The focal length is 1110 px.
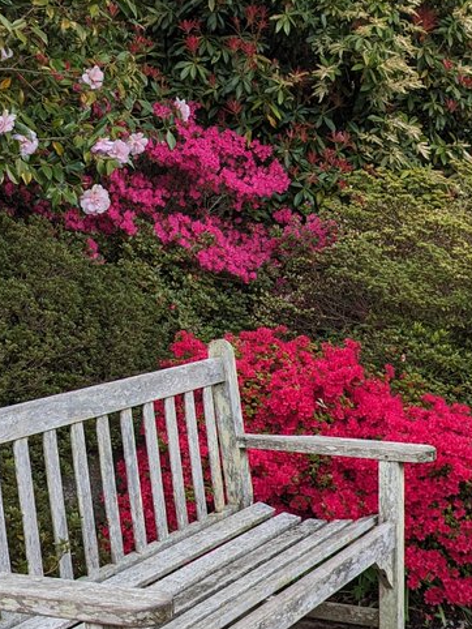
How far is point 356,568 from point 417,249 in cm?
336

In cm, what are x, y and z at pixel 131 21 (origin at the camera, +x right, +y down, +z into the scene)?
(-70, -194, 739)

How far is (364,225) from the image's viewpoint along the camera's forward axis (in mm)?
6884

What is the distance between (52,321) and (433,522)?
70.2 inches

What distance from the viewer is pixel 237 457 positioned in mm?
3873

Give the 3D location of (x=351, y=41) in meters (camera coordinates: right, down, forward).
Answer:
(0.78, -1.86, 7.59)

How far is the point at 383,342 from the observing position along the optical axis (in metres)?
5.79

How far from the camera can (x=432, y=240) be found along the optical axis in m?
6.56

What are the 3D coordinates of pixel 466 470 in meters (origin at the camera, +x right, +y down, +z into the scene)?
(0.82, 0.56, 3.99)

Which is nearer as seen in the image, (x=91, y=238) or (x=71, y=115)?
(x=71, y=115)

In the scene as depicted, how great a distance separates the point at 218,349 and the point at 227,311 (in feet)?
8.62

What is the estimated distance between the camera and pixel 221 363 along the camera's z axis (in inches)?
152

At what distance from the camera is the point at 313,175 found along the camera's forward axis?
7.71 metres

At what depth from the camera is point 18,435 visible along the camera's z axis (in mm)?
2843

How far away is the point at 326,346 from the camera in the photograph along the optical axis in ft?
15.8

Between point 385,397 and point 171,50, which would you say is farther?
point 171,50

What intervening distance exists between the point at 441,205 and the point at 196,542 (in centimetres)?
432

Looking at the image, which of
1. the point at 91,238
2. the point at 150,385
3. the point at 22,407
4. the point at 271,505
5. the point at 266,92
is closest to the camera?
the point at 22,407

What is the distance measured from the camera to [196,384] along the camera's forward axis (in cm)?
369

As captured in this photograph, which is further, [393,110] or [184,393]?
[393,110]

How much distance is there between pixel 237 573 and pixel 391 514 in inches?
30.4

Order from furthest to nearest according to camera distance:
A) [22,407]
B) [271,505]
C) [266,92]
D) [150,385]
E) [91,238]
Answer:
[266,92]
[91,238]
[271,505]
[150,385]
[22,407]

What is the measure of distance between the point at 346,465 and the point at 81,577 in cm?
136
